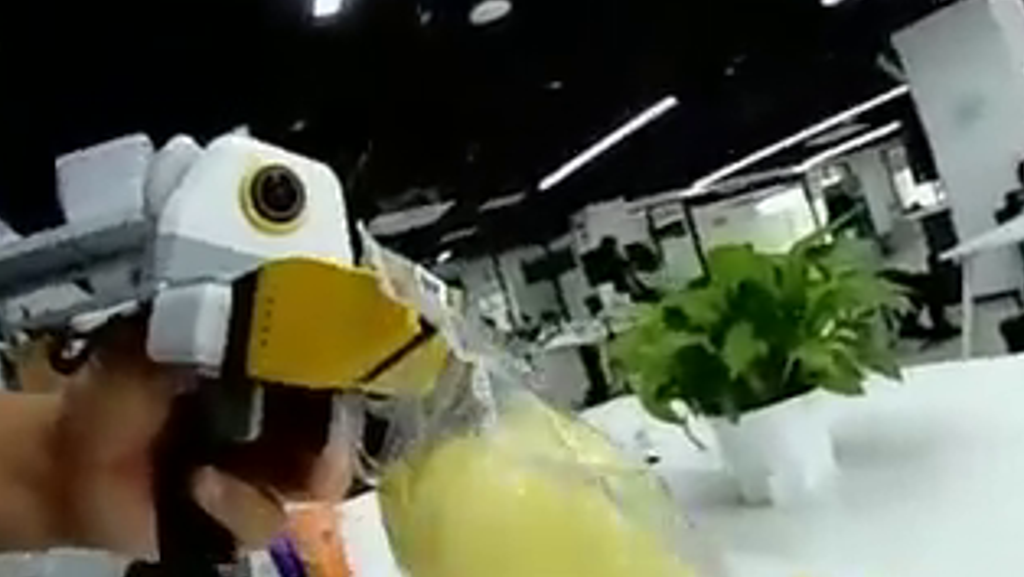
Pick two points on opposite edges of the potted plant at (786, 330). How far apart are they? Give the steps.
Physical size ≈ 29.4 cm
Endpoints: (705, 420), (863, 246)
Size in the image = √((863 - 705)² + (420 - 246)²) = 235 px
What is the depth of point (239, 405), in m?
0.160
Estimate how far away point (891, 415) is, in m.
0.969
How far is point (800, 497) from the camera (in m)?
0.790
